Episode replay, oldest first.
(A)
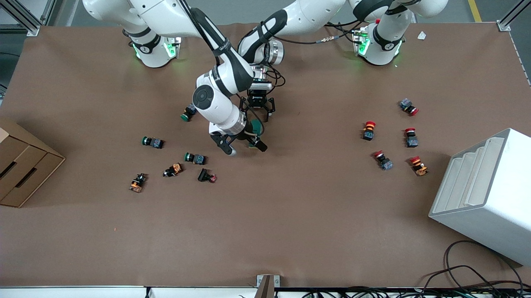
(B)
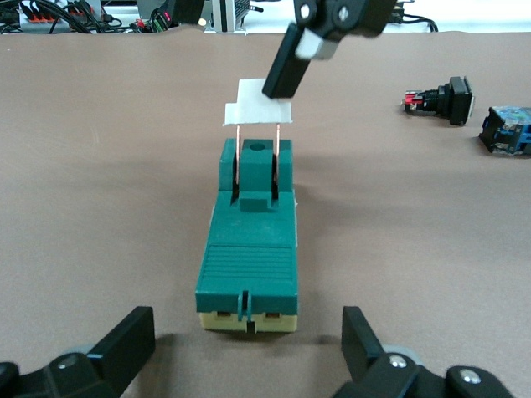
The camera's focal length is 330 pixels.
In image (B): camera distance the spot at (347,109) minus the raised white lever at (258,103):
16.5 centimeters
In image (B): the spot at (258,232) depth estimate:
15.9 centimeters
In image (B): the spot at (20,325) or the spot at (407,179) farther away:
The spot at (407,179)
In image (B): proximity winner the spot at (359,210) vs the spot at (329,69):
The spot at (359,210)
